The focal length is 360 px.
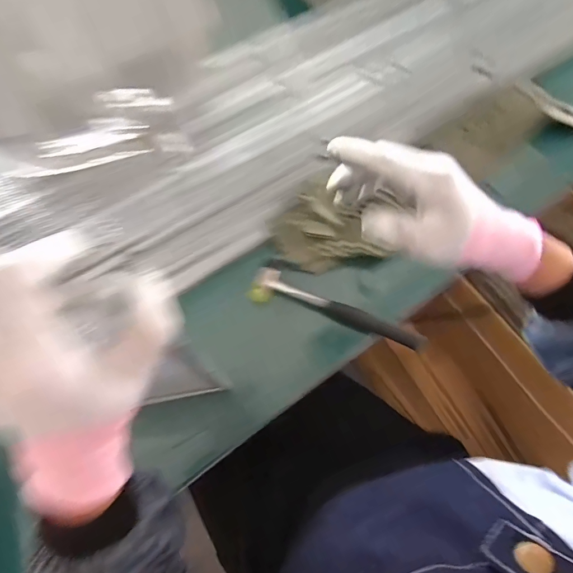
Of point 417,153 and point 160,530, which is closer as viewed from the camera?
point 160,530

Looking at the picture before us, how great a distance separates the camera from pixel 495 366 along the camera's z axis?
0.551 meters

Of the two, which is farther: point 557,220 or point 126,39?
point 557,220

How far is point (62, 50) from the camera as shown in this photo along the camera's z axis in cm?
50.1

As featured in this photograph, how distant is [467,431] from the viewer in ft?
2.815

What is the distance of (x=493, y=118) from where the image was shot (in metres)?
0.601

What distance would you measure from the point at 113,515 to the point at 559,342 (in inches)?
15.33

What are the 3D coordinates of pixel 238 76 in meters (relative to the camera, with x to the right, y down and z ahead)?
(-0.070, -0.298, 0.582)

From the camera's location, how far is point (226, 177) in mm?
594

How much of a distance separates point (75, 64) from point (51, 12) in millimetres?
52

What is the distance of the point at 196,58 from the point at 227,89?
0.174ft

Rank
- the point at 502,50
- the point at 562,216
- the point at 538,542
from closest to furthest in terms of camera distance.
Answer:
the point at 538,542
the point at 562,216
the point at 502,50

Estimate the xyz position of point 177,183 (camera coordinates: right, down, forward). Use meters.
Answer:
(-0.164, -0.147, 0.577)

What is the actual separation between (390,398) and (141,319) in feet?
3.273

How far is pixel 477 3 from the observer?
0.748 meters

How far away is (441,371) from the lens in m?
0.839

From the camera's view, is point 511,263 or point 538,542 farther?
point 511,263

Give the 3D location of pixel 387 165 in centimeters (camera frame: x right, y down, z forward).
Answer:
(7.1, -8.2, 27.2)

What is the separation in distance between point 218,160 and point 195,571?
0.647m

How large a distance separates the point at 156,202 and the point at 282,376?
1.083 ft

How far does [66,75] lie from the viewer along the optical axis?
0.507 m

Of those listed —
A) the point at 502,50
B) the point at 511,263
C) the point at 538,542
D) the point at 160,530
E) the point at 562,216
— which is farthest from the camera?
the point at 502,50

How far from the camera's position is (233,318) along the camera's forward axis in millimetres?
586
